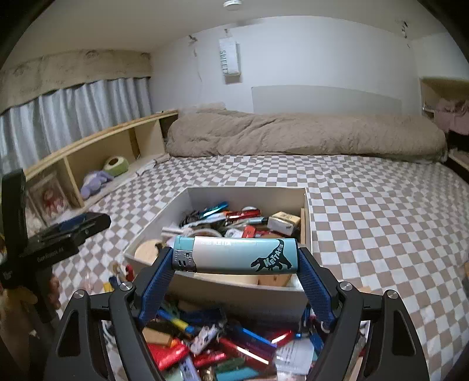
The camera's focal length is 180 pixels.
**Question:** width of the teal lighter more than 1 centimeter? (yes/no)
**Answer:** yes

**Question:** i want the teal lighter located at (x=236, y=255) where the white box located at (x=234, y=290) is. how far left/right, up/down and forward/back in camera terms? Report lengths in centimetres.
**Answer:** left 0.2 centimeters, then down 7.9 centimeters, then forward 10.2 centimeters

